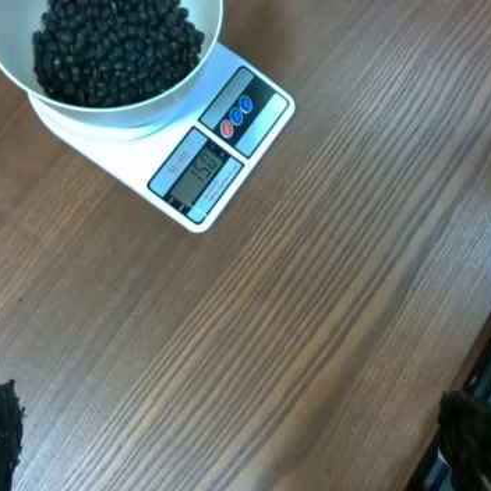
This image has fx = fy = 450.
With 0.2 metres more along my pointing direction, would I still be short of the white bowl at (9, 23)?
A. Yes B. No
A.
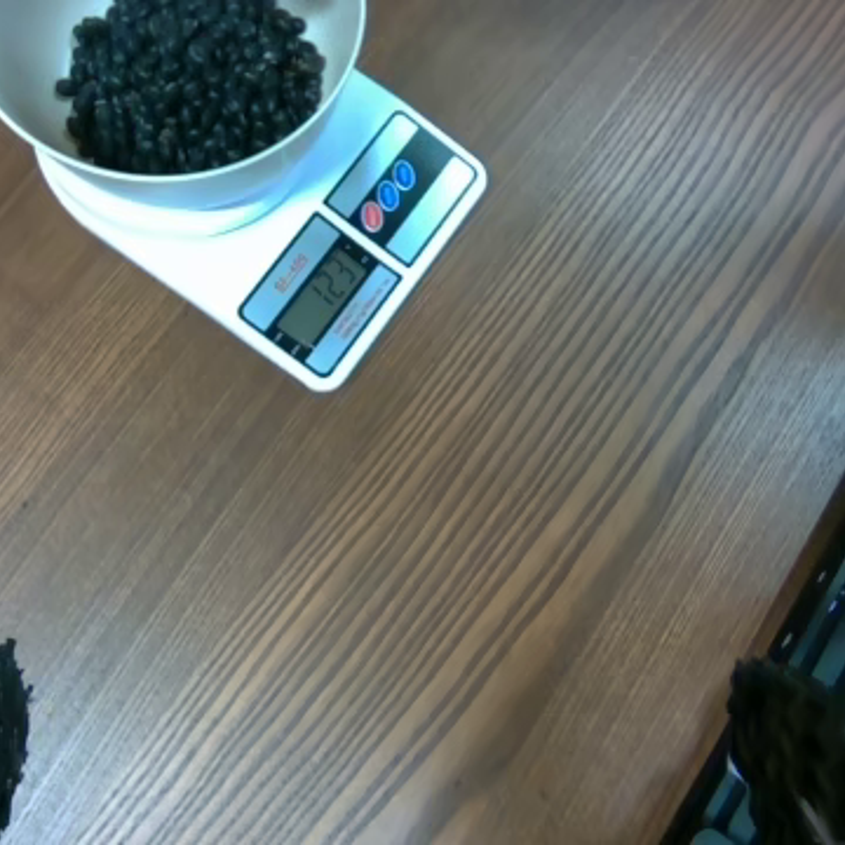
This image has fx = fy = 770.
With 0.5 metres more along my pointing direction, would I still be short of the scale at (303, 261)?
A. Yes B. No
B.
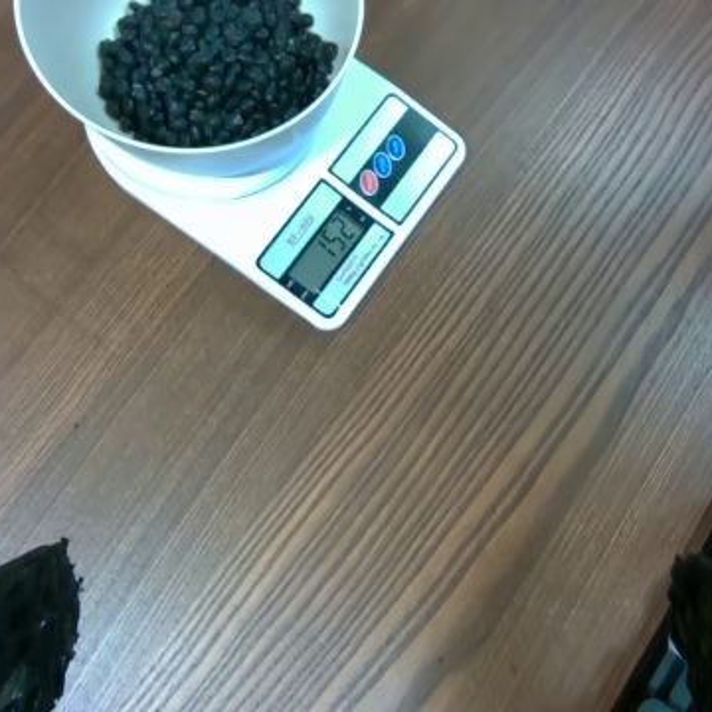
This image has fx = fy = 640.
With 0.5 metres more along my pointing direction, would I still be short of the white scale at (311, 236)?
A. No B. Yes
A.
